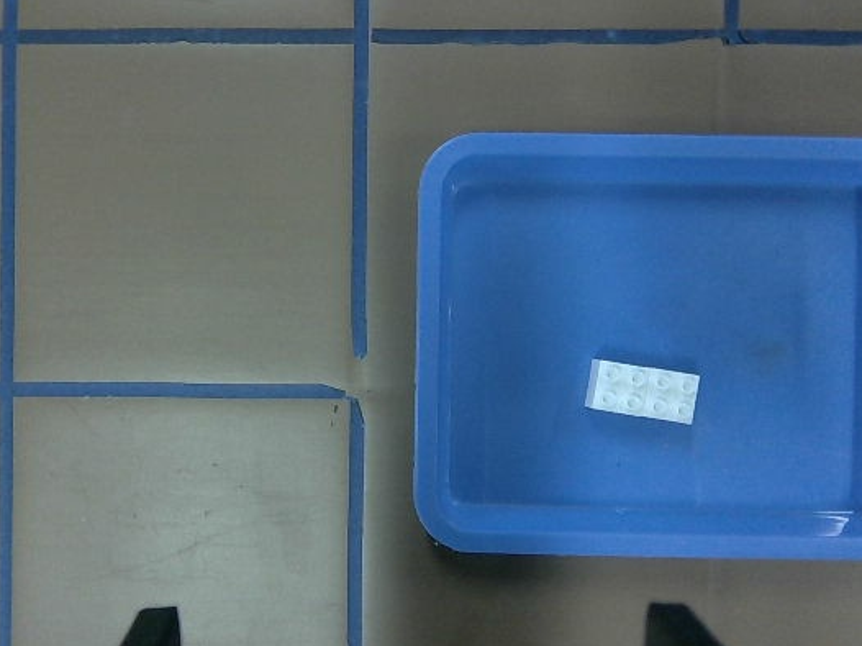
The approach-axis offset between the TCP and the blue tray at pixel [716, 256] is 0.36 metres.
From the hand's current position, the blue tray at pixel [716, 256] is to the right.
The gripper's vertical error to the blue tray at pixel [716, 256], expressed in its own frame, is 0.07 metres up.
